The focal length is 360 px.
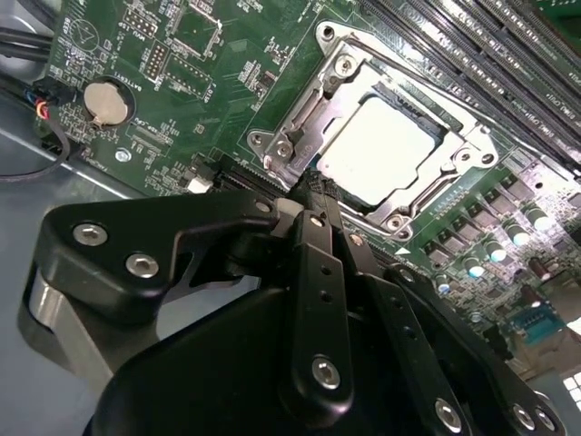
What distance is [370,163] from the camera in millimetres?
166

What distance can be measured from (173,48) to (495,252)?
0.609ft

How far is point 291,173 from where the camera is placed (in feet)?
0.57

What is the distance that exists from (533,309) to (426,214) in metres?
0.10

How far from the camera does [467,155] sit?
164mm

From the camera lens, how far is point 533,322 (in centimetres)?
21.9

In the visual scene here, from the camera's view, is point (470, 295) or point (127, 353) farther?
point (470, 295)

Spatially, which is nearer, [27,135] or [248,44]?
[248,44]

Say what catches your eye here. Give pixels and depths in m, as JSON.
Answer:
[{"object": "chip", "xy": [377, 150], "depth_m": 0.162}, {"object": "cover", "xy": [314, 123], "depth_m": 0.158}]

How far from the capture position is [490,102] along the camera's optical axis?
0.499ft

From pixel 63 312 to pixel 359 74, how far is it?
130mm

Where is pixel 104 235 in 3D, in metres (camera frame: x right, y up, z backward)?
(-0.037, -0.004, -0.073)

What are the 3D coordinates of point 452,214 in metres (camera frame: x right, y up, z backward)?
(0.085, 0.001, -0.187)

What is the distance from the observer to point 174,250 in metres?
0.08

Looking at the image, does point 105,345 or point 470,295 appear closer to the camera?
point 105,345

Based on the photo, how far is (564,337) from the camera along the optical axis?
8.17 inches

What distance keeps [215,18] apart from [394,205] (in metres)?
0.12

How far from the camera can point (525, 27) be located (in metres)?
0.14
